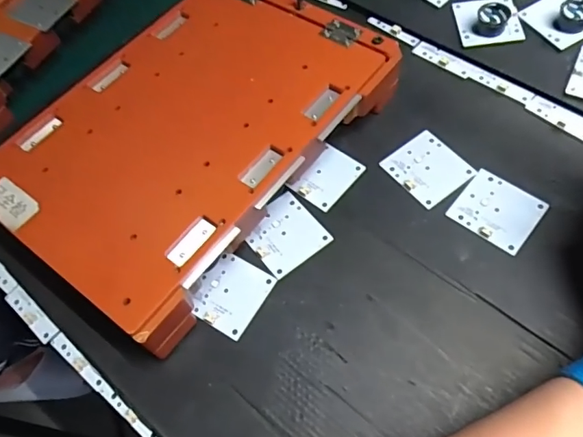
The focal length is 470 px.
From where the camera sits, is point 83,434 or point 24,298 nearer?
point 24,298

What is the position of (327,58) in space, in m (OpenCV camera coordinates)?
(0.024, -0.105, 0.311)

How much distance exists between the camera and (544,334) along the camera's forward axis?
0.828ft

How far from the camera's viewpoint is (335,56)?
1.022 feet

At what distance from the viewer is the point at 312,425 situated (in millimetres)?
242

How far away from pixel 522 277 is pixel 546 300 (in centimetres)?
1.8

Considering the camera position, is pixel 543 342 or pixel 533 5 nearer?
pixel 543 342

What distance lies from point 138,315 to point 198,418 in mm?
66

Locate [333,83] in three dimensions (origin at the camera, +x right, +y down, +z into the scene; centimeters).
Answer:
(2.7, -8.6, 30.2)

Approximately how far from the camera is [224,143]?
28.2cm

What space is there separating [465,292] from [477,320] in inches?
0.68

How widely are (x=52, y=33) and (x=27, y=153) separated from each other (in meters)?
0.153

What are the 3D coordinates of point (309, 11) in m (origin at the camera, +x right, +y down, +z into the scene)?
(0.013, -0.146, 0.336)

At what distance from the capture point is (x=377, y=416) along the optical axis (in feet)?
0.793

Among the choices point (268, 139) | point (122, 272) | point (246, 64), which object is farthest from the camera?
point (246, 64)

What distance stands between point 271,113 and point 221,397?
170 millimetres

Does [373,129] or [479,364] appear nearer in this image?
[479,364]

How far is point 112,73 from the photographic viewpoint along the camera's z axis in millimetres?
320

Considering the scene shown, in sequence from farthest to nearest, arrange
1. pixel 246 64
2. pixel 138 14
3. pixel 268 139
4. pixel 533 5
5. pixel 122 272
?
pixel 138 14 > pixel 533 5 > pixel 246 64 > pixel 268 139 > pixel 122 272

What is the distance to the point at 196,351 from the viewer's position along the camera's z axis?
0.871 ft

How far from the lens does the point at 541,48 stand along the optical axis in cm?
34.2

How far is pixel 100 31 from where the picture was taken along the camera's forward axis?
43.3 cm

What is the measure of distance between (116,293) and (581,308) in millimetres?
250
